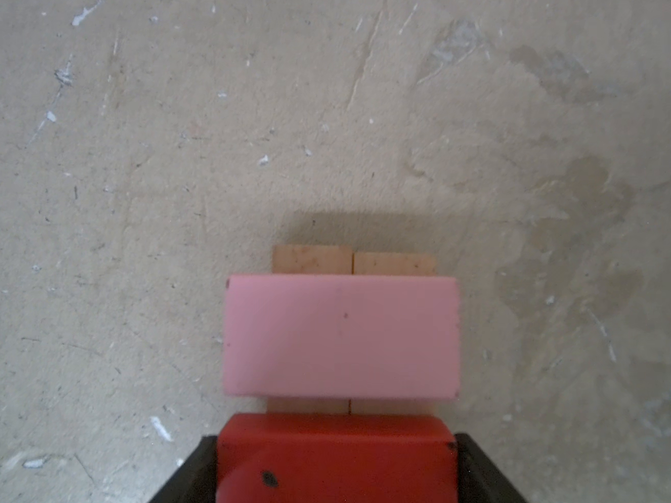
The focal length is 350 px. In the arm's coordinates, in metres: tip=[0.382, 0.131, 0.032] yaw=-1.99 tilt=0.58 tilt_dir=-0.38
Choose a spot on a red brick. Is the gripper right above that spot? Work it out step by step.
Red brick: pixel (335, 485)
Spot straight below the gripper: (329, 457)
Gap right in the picture: about 0.002 m
Gap up in the picture: about -0.001 m
Picture right, in the arm's axes = (cos(yaw), sin(yaw)) = (cos(-1.99), sin(-1.99)) = (-0.407, -0.913)
Picture up, in the arm's axes = (-sin(yaw), cos(yaw)) = (0.913, -0.407)
Move = gap right * picture right + gap up * picture up = 0.002 * (-0.407, -0.913) + (-0.001) * (0.913, -0.407) = (-0.002, -0.001) m
New position = tip + move = (0.382, 0.131) + (-0.002, -0.001) = (0.380, 0.130) m
Length of the move = sqrt((-0.002)^2 + (-0.001)^2) = 0.002 m
Lined up (within 0.02 m)? 0.002 < 0.02, so yes
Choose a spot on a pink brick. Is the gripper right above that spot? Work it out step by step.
Pink brick: pixel (340, 334)
Spot straight below the gripper: (329, 457)
Gap right in the picture: about 0.003 m
Gap up in the picture: about 0.032 m
Picture right, in the arm's axes = (cos(yaw), sin(yaw)) = (cos(-1.99), sin(-1.99)) = (-0.407, -0.913)
Picture up, in the arm's axes = (-sin(yaw), cos(yaw)) = (0.913, -0.407)
Move = gap right * picture right + gap up * picture up = 0.003 * (-0.407, -0.913) + 0.032 * (0.913, -0.407) = (0.028, -0.016) m
New position = tip + move = (0.382, 0.131) + (0.028, -0.016) = (0.410, 0.115) m
Length of the move = sqrt(0.028^2 + (-0.016)^2) = 0.032 m
Lined up (within 0.02 m)? 0.032 >= 0.02, so no
